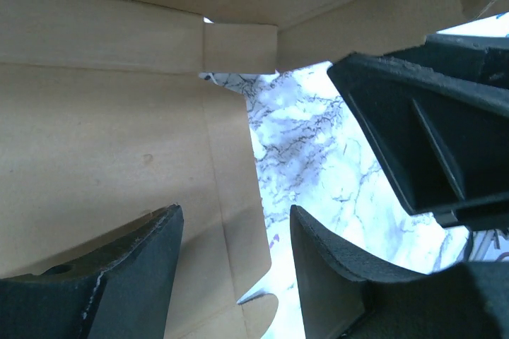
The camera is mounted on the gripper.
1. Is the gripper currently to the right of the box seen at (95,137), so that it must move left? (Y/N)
Y.
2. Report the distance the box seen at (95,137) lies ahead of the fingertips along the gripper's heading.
About 1.6 cm.
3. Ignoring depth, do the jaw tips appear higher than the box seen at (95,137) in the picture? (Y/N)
N.
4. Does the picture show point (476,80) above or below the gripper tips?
Above.
